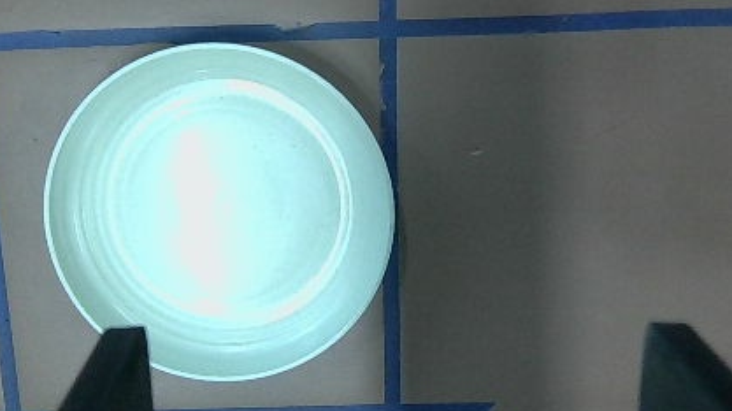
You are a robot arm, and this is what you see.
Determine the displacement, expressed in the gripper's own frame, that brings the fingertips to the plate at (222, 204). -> Left 8.5 centimeters, then down 6.0 centimeters, then forward 31.5 centimeters
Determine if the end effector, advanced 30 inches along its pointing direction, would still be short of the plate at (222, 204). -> Nope
